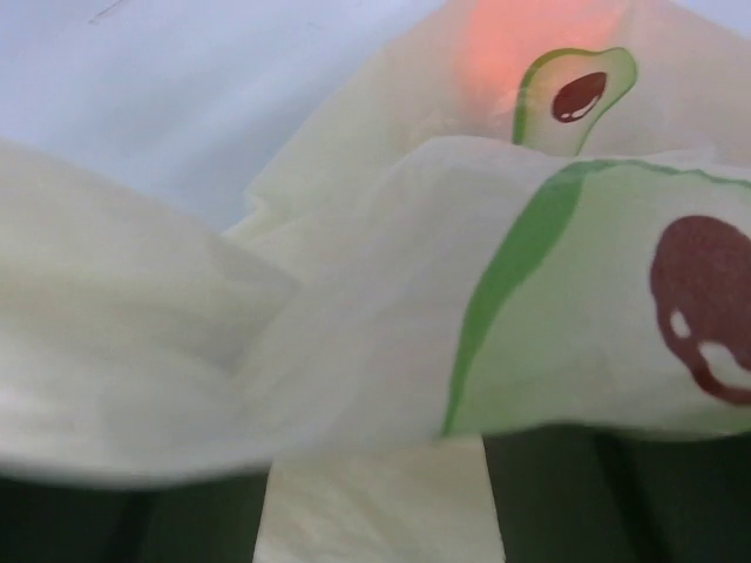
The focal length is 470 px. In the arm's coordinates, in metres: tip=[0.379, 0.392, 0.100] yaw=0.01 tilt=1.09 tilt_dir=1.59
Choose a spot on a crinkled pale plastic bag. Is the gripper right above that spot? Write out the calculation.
Crinkled pale plastic bag: pixel (561, 135)
Going straight down, the gripper lands at: (378, 345)
Offset right in the picture ~ 0.094 m
Offset up in the picture ~ 0.105 m
Picture right, in the arm's axes = (cos(yaw), sin(yaw)) = (cos(0.01), sin(0.01)) = (1.000, 0.010)
Picture up, in the arm's axes = (-sin(yaw), cos(yaw)) = (-0.010, 1.000)
Move = offset right * picture right + offset up * picture up = 0.094 * (1.000, 0.010) + 0.105 * (-0.010, 1.000) = (0.093, 0.106) m
Target = tip + move = (0.379, 0.392) + (0.093, 0.106) = (0.472, 0.498) m
Distance to move = sqrt(0.093**2 + 0.106**2) = 0.141 m
Lined up (within 0.02 m)? 0.141 >= 0.02, so no
